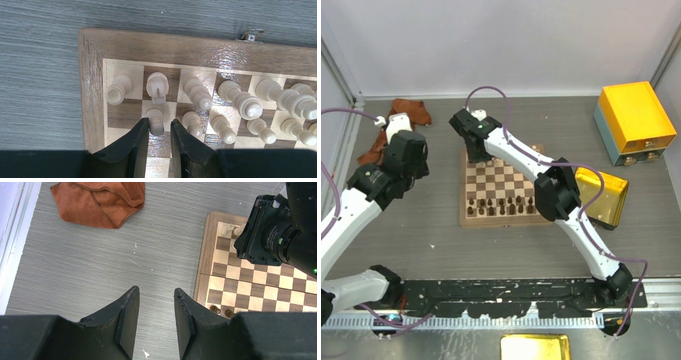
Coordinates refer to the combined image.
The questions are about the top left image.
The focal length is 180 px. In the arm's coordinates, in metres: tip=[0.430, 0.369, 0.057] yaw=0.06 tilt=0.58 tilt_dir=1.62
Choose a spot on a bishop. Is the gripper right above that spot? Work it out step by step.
Bishop: pixel (197, 94)
Going straight down, the gripper lands at: (158, 122)
Gap right in the picture ≈ 0.027 m
Gap up in the picture ≈ 0.030 m
Picture right, in the arm's axes = (cos(yaw), sin(yaw)) = (cos(0.06), sin(0.06)) = (0.998, 0.060)
Picture up, in the arm's axes = (-sin(yaw), cos(yaw)) = (-0.060, 0.998)
Move = gap right · picture right + gap up · picture up = 0.027 · (0.998, 0.060) + 0.030 · (-0.060, 0.998) = (0.025, 0.032) m
Goal = tip + move = (0.430, 0.369) + (0.025, 0.032) = (0.455, 0.401) m
Length of the move = √(0.025² + 0.032²) = 0.041 m
Lined up (within 0.02 m)? 0.041 ≥ 0.02, so no
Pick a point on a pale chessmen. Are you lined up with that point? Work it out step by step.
Pale chessmen: pixel (242, 101)
Going straight down, the gripper lands at: (158, 122)
Gap right in the picture ≈ 0.055 m
Gap up in the picture ≈ 0.028 m
Picture right, in the arm's axes = (cos(yaw), sin(yaw)) = (cos(0.06), sin(0.06)) = (0.998, 0.060)
Picture up, in the arm's axes = (-sin(yaw), cos(yaw)) = (-0.060, 0.998)
Move = gap right · picture right + gap up · picture up = 0.055 · (0.998, 0.060) + 0.028 · (-0.060, 0.998) = (0.053, 0.031) m
Goal = tip + move = (0.430, 0.369) + (0.053, 0.031) = (0.483, 0.400) m
Length of the move = √(0.053² + 0.031²) = 0.061 m
Lined up (within 0.02 m)? 0.061 ≥ 0.02, so no
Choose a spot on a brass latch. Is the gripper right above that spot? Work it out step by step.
Brass latch: pixel (251, 34)
Going straight down, the gripper lands at: (158, 122)
Gap right in the picture ≈ 0.078 m
Gap up in the picture ≈ 0.071 m
Picture right, in the arm's axes = (cos(yaw), sin(yaw)) = (cos(0.06), sin(0.06)) = (0.998, 0.060)
Picture up, in the arm's axes = (-sin(yaw), cos(yaw)) = (-0.060, 0.998)
Move = gap right · picture right + gap up · picture up = 0.078 · (0.998, 0.060) + 0.071 · (-0.060, 0.998) = (0.074, 0.076) m
Goal = tip + move = (0.430, 0.369) + (0.074, 0.076) = (0.504, 0.445) m
Length of the move = √(0.074² + 0.076²) = 0.106 m
Lined up (within 0.02 m)? 0.106 ≥ 0.02, so no
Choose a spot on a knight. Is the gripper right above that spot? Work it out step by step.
Knight: pixel (157, 86)
Going straight down, the gripper lands at: (158, 122)
Gap right in the picture ≈ -0.001 m
Gap up in the picture ≈ 0.034 m
Picture right, in the arm's axes = (cos(yaw), sin(yaw)) = (cos(0.06), sin(0.06)) = (0.998, 0.060)
Picture up, in the arm's axes = (-sin(yaw), cos(yaw)) = (-0.060, 0.998)
Move = gap right · picture right + gap up · picture up = -0.001 · (0.998, 0.060) + 0.034 · (-0.060, 0.998) = (-0.003, 0.034) m
Goal = tip + move = (0.430, 0.369) + (-0.003, 0.034) = (0.427, 0.403) m
Length of the move = √((-0.003)² + 0.034²) = 0.034 m
Lined up (within 0.02 m)? 0.034 ≥ 0.02, so no
